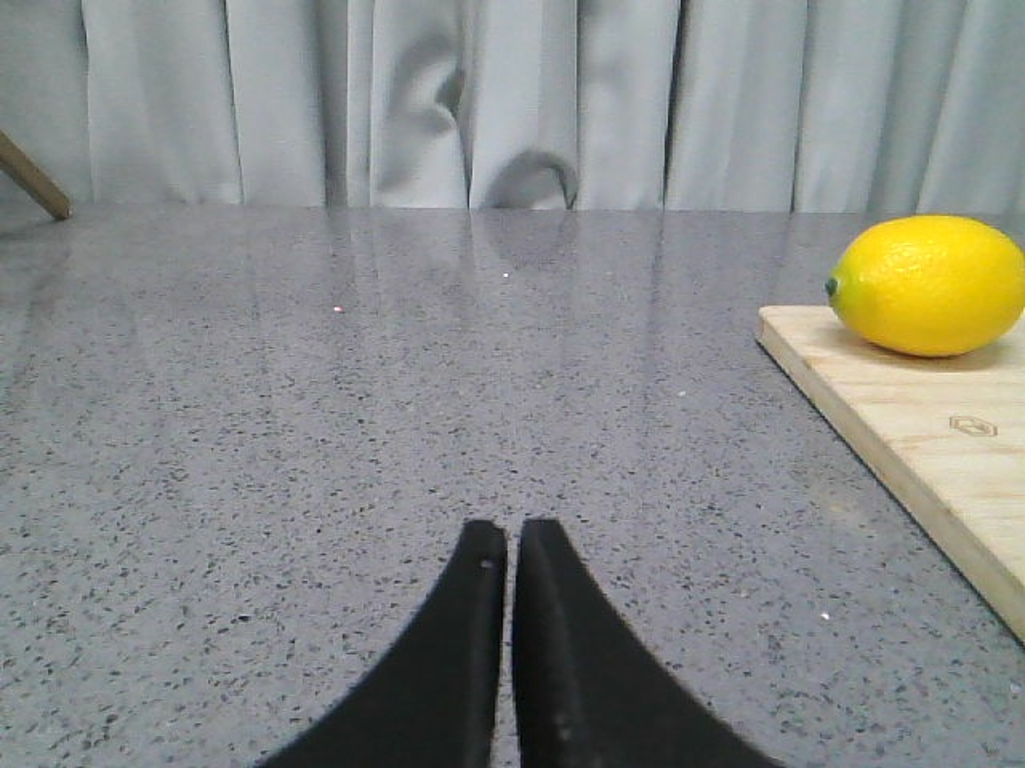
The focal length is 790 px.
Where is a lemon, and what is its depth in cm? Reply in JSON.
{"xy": [932, 287], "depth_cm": 34.0}
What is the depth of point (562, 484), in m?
0.30
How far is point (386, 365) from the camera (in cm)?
39.6
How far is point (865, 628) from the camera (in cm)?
23.2
